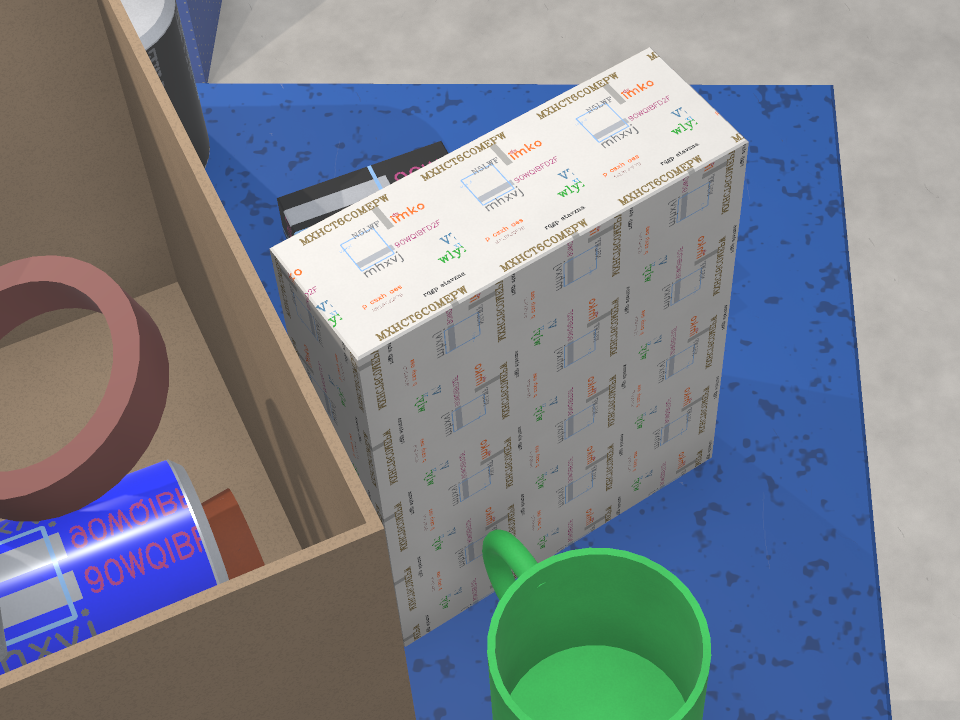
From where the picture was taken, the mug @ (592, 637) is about 76.9 centimetres away.
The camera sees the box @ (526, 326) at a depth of 65.7 centimetres.
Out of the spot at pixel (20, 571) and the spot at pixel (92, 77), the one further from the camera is the spot at pixel (92, 77).
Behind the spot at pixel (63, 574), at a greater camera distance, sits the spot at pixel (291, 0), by 158.8 centimetres.
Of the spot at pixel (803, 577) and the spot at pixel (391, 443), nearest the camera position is the spot at pixel (391, 443).
